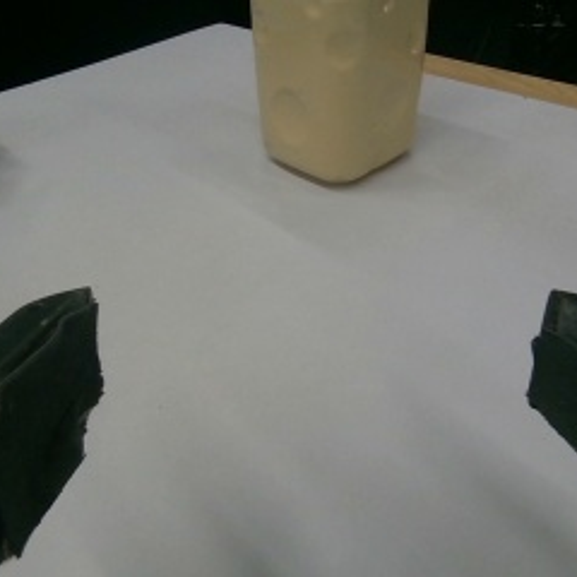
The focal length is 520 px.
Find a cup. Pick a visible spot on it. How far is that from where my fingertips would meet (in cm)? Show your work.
Where the fingertips would meet: at (302, 318), depth ≈ 11.2 cm
Cup: at (342, 82), depth ≈ 27.7 cm
Forward = object depth - fingertip depth = 27.7 - 11.2 = 16.5 cm
Right of the fingertips ≈ 3.4 cm
Down from the fingertips ≈ -11.5 cm
Straight-line distance = √(forward² + right² + down²) = √(16.5² + 3.4² + (-11.5)²) = 20.4 cm
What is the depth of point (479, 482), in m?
0.173
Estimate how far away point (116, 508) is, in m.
0.178
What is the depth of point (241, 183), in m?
0.339
